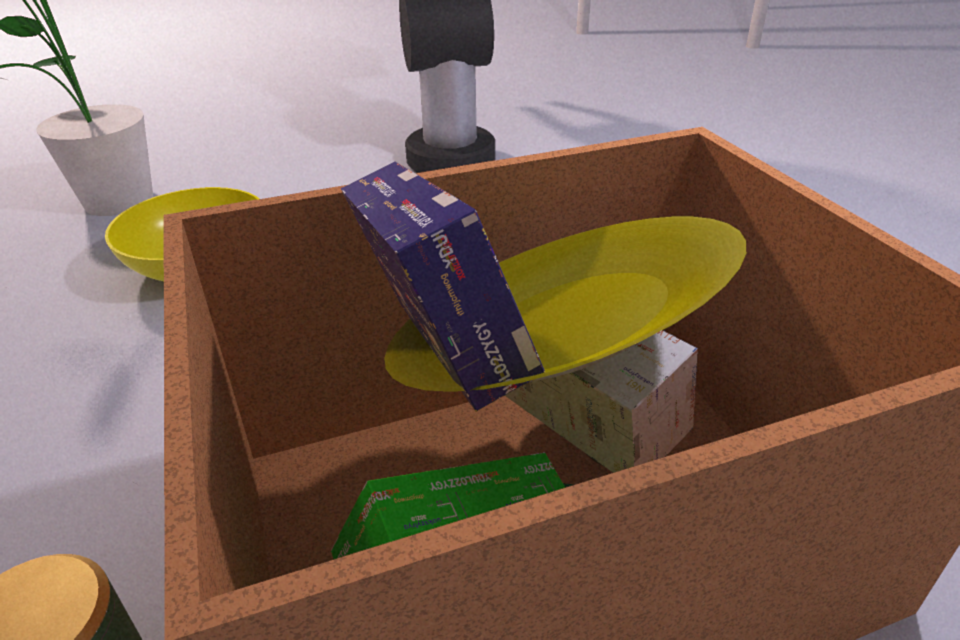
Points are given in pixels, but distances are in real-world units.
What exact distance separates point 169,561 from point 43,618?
16.1cm

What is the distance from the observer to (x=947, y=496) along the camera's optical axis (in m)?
0.36

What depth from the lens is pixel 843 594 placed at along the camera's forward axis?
0.39 meters

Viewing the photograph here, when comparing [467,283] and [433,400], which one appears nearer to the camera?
[467,283]

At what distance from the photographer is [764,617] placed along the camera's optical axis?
366 mm

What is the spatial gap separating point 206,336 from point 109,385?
0.29 meters

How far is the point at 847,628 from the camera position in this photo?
0.42 m

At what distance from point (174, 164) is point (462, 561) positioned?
97.8 centimetres

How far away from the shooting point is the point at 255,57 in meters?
1.51

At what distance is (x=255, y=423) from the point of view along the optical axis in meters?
0.54

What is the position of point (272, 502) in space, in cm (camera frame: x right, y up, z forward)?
(-15.7, -13.8, 52.7)

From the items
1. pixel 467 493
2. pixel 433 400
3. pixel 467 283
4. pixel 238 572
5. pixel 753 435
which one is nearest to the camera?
pixel 753 435

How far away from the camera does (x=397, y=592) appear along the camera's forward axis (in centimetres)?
24.0

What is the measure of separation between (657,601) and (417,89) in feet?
3.83

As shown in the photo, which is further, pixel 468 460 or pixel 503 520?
pixel 468 460

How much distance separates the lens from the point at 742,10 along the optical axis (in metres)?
1.79

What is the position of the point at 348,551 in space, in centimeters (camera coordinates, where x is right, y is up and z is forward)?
(-7.2, -12.6, 38.0)

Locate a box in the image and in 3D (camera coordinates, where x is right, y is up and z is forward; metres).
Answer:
[446,279], at (-0.014, 0.017, 0.300)
